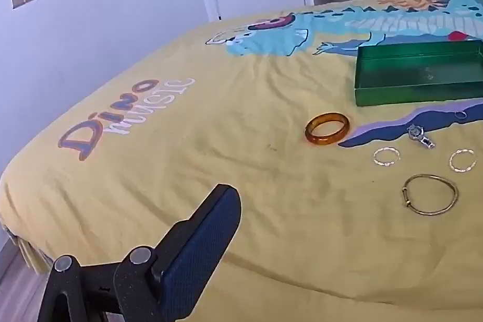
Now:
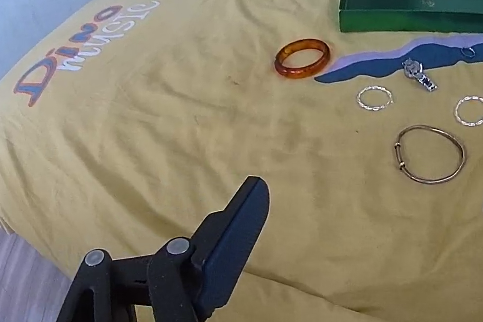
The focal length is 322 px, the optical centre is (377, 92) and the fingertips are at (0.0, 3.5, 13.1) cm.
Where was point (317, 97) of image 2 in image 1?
[341, 158]
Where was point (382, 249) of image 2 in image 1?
[393, 262]
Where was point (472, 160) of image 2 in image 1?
[463, 196]
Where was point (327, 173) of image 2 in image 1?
[351, 212]
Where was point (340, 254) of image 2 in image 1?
[362, 268]
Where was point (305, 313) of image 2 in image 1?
[333, 312]
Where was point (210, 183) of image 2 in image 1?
[261, 223]
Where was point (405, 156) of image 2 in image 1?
[410, 196]
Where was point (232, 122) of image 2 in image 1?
[275, 178]
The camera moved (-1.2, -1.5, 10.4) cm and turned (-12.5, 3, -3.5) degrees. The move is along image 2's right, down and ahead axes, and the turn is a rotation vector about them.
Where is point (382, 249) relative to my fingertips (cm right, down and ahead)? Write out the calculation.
Match in image 1: (393, 262)
Lens distortion: too large to triangulate
Depth ≈ 23.0 cm
Right of the camera ≈ 0.4 cm
Down from the camera ≈ 12.2 cm
Offset = (right, down, depth) − fingertips = (0.4, 12.2, 23.0) − (0.0, 3.5, 13.1) = (0.4, 8.7, 9.9) cm
Is that point where the fingertips would close? no
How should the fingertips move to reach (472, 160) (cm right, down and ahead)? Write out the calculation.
Match in image 1: (463, 196)
Lens distortion: small
Without the rotation = (463, 196) rotated by (12.5, -3, 3.5) degrees = (438, 126)
Parallax in x = 438 − 472 = -34 px
Pixels from centre = 438 − 377 = 61 px
Depth = (focal length × move right − pixels from centre × move ahead) / parallax = (322 × (-1.2) − 61 × 10.4) / (-34) = (-386.4 − 634.4) / (-34) = -1020.8 / (-34) = 30.0 cm
Right of the camera ≈ 9.3 cm
Down from the camera ≈ 6.6 cm
Offset = (right, down, depth) − fingertips = (9.3, 6.6, 30.0) − (0.0, 3.5, 13.1) = (9.3, 3.1, 16.9) cm
Is that point where the fingertips would close? no
